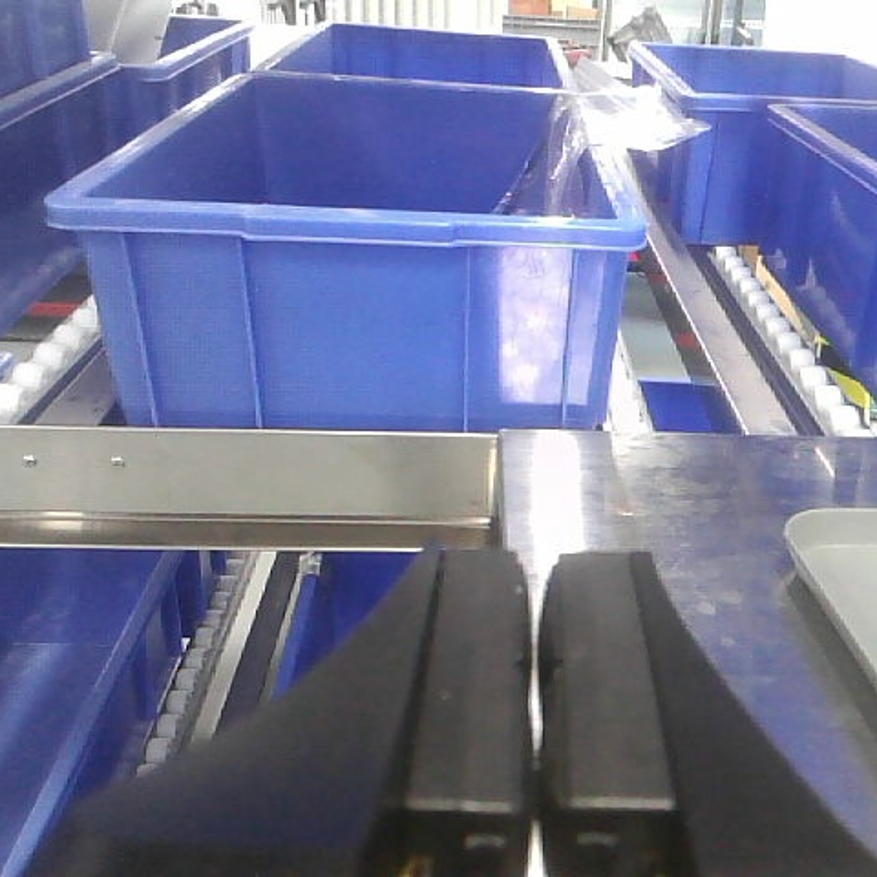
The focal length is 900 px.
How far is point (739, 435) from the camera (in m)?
0.589
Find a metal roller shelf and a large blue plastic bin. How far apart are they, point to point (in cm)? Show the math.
Metal roller shelf: at (223, 479), depth ≈ 60.9 cm
Large blue plastic bin: at (351, 329), depth ≈ 56.8 cm
Gap in the image plane ≈ 13.5 cm
Depth gap = 60.9 - 56.8 = 4.1 cm
Straight-line distance = √(gap in the image plane² + depth gap²) = √(13.5² + 4.1²) = 14.1 cm
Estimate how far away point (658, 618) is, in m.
0.100
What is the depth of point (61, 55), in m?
0.867
